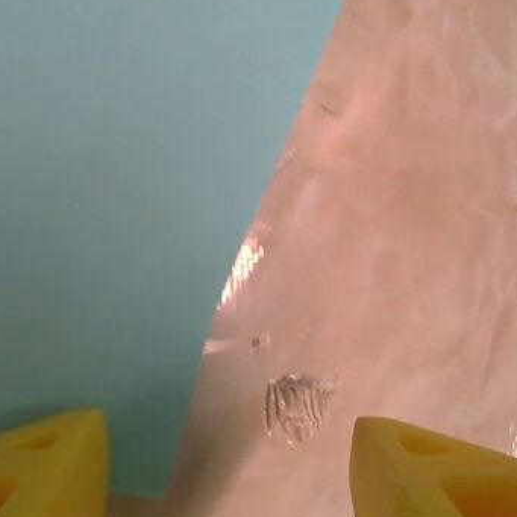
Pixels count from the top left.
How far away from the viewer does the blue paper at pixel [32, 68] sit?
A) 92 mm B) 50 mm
A) 92 mm
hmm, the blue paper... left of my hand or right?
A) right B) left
B) left
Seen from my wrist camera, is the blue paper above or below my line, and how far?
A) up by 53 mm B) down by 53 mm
A) up by 53 mm
